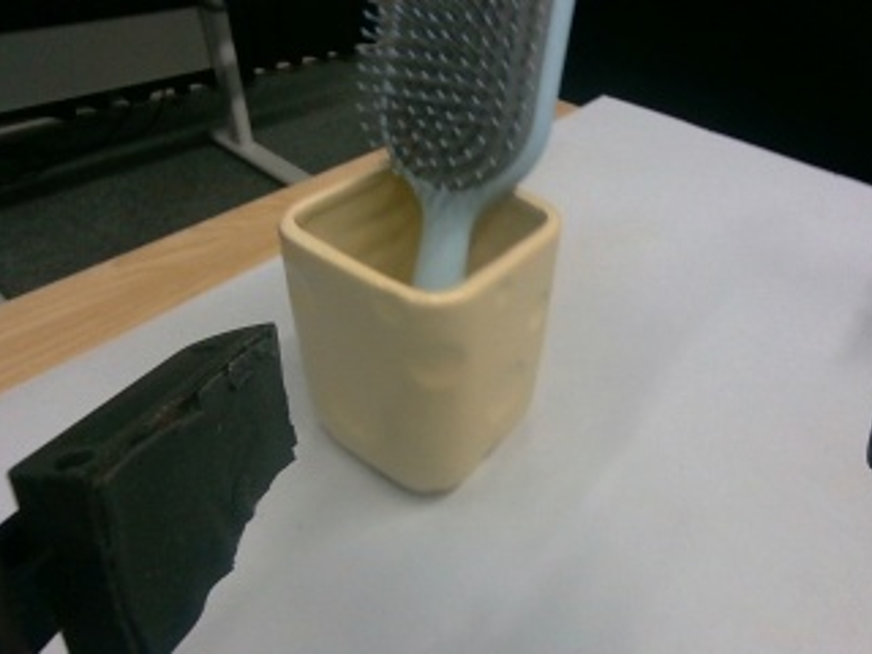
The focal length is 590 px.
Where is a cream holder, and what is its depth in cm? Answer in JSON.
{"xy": [421, 358], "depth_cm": 19.3}
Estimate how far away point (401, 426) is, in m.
0.22
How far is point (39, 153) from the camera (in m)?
1.63
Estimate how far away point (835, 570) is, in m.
0.25
